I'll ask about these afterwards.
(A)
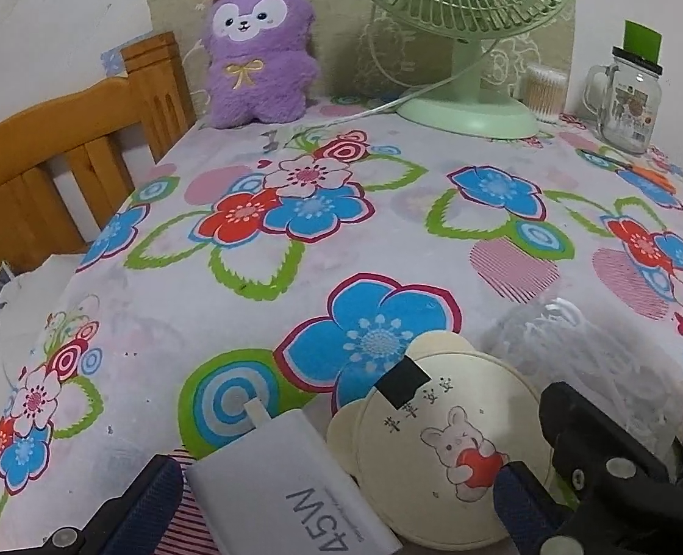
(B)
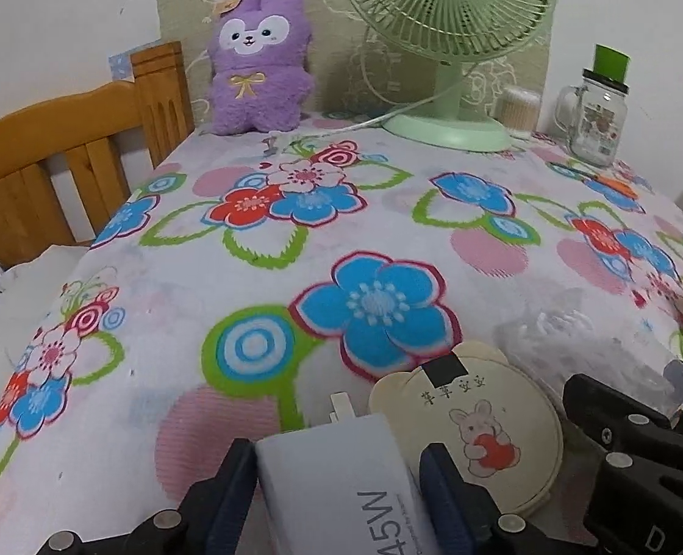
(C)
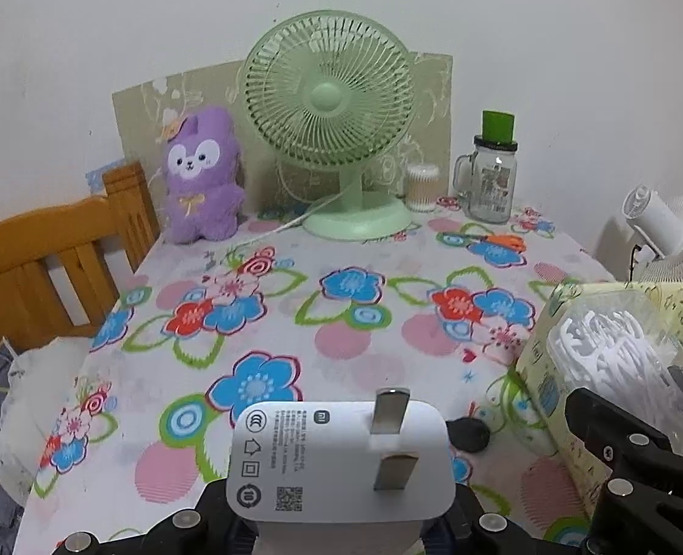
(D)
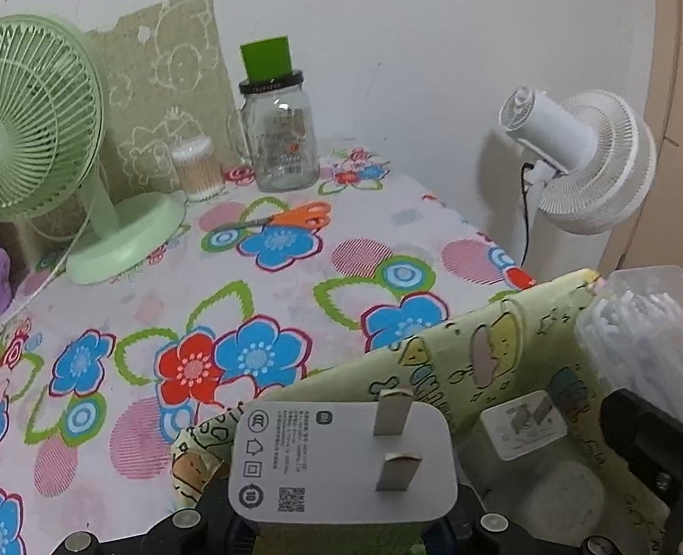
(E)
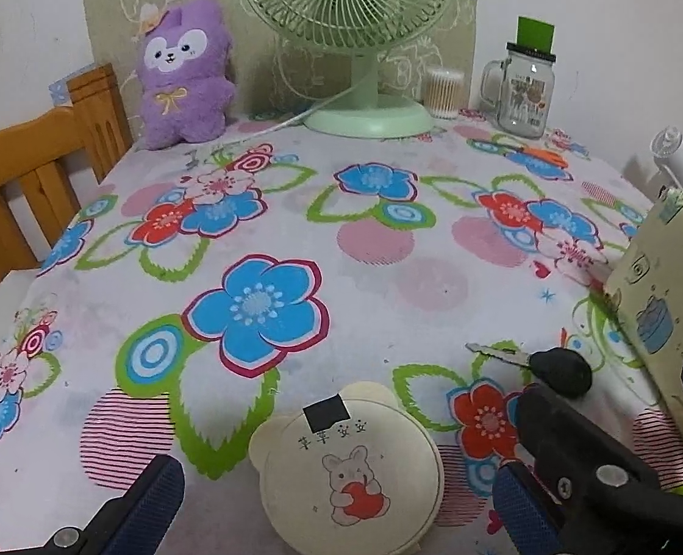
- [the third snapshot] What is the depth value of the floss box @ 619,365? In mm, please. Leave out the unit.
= 127
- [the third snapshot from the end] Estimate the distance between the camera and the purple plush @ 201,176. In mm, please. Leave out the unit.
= 548
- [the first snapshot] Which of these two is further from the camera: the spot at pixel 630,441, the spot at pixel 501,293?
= spot at pixel 501,293
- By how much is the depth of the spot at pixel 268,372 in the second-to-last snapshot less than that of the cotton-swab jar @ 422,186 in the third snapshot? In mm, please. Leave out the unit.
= 377
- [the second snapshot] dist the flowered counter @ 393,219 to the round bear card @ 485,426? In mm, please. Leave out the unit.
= 172
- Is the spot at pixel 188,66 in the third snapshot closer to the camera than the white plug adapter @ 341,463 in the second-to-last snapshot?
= No
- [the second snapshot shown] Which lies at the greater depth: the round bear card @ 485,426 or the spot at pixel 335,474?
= round bear card @ 485,426
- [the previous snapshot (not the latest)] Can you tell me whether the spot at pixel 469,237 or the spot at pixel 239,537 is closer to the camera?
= spot at pixel 239,537
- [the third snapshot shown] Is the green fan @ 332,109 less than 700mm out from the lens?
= Yes
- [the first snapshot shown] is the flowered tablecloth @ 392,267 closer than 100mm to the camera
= No
